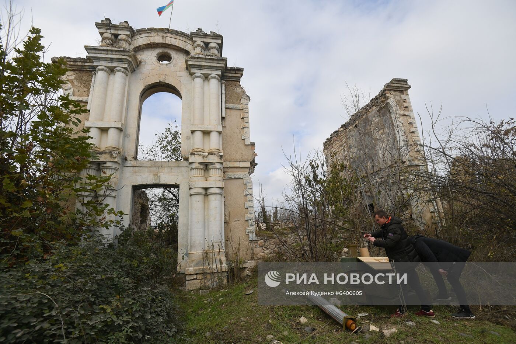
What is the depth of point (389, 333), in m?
3.525
